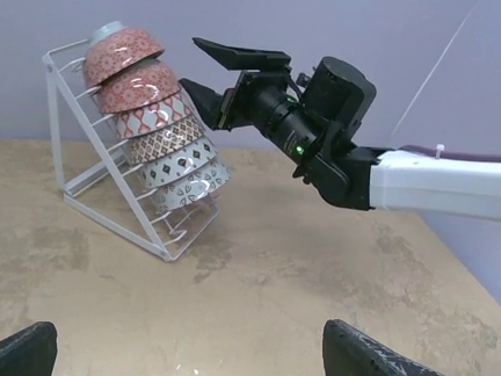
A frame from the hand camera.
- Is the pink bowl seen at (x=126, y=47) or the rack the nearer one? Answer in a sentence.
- From the camera's viewpoint, the closer of the pink bowl seen at (x=126, y=47) and the rack is the pink bowl.
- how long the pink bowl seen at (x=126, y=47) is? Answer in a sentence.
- The real-world length of the pink bowl seen at (x=126, y=47) comes to approximately 9.4 centimetres.
